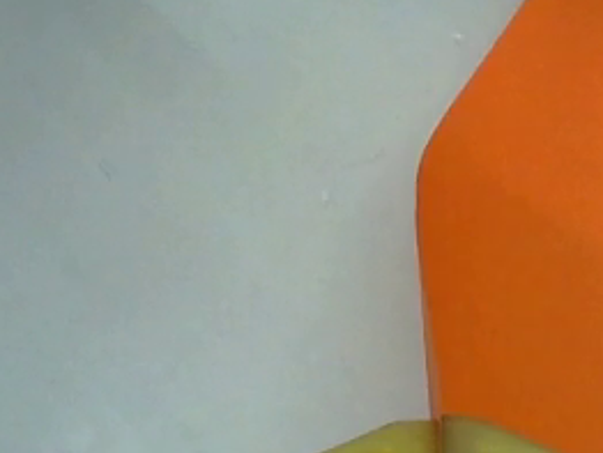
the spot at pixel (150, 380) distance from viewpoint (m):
0.162
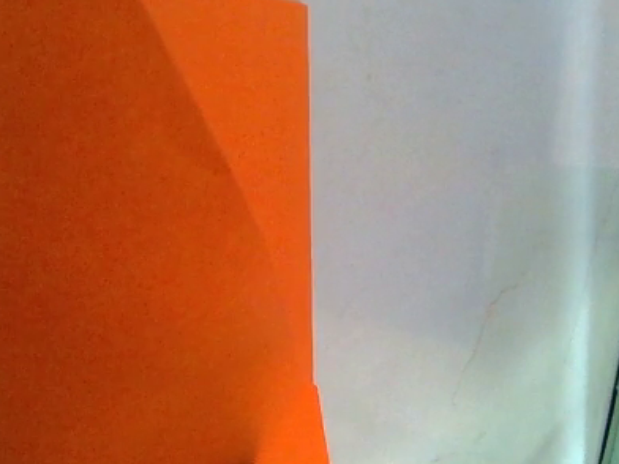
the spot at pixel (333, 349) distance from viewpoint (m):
0.112
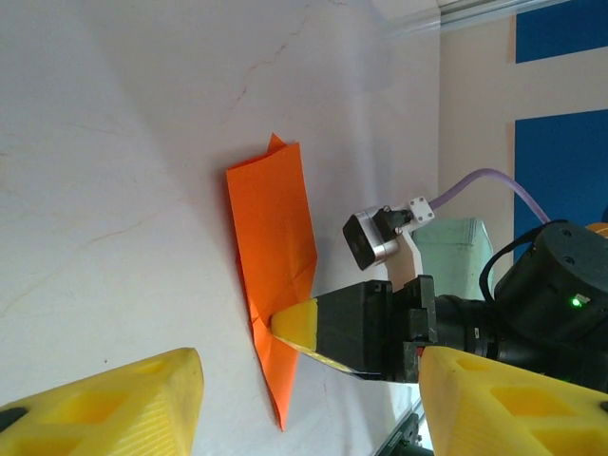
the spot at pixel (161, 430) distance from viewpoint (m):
0.072
